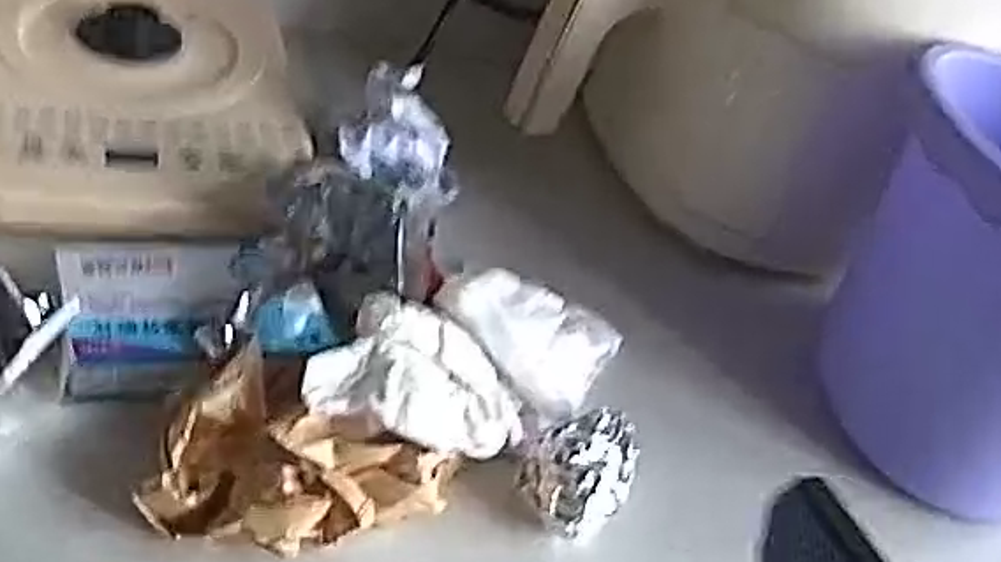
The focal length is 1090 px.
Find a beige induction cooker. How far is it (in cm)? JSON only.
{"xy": [120, 99], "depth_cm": 51.3}
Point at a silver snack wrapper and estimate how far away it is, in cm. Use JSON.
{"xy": [580, 473], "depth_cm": 37.4}
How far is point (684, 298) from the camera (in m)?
0.530
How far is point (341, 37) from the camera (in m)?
0.672
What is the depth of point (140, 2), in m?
0.557
